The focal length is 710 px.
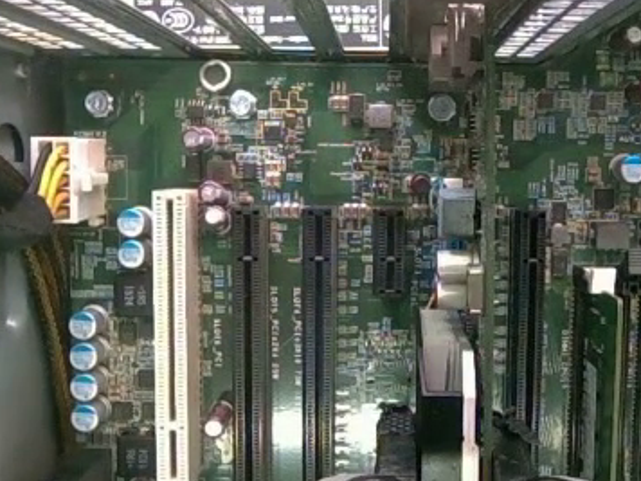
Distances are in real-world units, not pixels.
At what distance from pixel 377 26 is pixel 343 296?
0.276 feet

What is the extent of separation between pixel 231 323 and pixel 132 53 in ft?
0.271

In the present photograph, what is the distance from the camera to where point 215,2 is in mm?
142

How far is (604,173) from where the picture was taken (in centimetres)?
20.3

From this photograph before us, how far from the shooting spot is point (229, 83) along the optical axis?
211mm

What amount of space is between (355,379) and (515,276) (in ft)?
0.188

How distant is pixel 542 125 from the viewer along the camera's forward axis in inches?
8.02

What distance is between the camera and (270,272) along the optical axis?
21.6 cm

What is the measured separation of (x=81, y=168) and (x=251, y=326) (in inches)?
2.57

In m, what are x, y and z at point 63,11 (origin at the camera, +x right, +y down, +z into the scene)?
(-0.053, -0.048, 0.152)

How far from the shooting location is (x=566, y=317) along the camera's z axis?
0.683 feet

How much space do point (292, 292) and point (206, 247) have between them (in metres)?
0.029

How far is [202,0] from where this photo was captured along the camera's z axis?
13.9cm

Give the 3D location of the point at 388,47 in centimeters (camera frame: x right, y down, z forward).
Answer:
(1.8, -5.2, 19.0)

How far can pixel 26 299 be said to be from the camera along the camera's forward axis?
0.700 ft

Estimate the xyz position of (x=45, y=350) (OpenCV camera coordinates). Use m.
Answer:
(-0.080, 0.032, 0.221)

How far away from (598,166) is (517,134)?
0.026 metres

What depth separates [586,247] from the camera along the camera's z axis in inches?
8.10
